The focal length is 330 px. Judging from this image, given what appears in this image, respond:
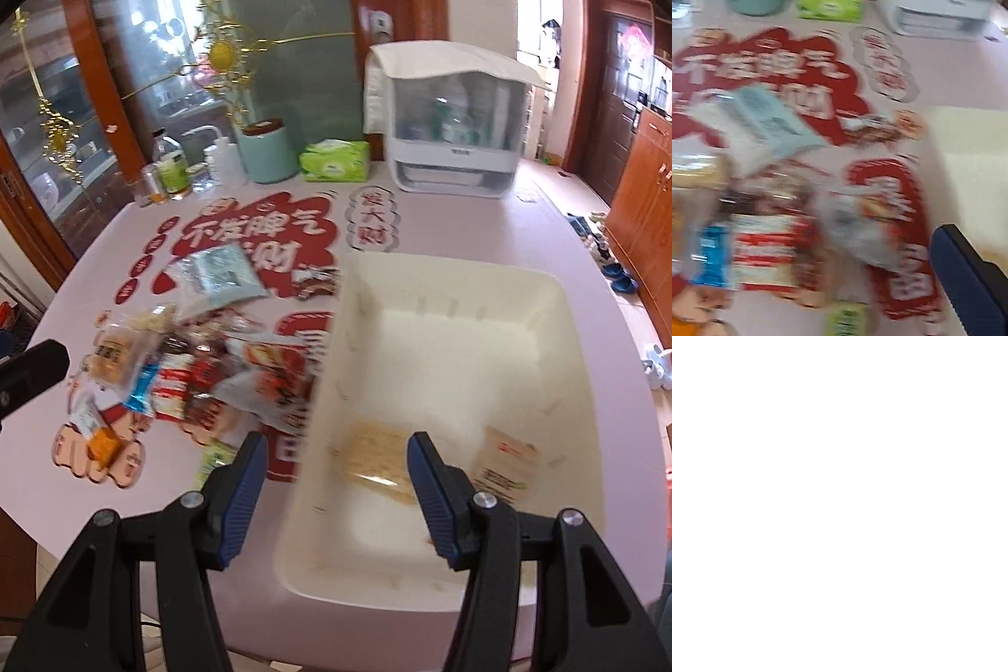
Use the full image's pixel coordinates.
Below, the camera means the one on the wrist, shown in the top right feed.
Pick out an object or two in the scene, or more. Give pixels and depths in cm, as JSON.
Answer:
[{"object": "small green packet", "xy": [844, 325], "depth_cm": 28.9}]

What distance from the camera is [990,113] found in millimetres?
392

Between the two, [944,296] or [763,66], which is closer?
[944,296]

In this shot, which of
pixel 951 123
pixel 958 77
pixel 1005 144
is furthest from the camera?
pixel 958 77

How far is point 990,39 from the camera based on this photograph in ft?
2.23

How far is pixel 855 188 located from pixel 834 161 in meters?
0.05

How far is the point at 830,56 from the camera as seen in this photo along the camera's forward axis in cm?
54.6

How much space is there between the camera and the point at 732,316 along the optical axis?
0.950 feet

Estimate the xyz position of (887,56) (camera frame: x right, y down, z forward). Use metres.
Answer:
(0.091, -0.203, 0.570)

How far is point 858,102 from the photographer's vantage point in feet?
1.59

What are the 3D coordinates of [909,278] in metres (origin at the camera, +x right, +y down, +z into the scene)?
(0.078, 0.122, 0.341)

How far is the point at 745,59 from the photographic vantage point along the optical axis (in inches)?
20.22

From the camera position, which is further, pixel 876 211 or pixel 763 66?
pixel 763 66

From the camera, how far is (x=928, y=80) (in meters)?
0.55

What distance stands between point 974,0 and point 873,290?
559 millimetres

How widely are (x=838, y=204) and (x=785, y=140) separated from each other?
0.364 feet

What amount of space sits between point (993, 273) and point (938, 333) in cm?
27.4

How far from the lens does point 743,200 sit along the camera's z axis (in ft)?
1.15
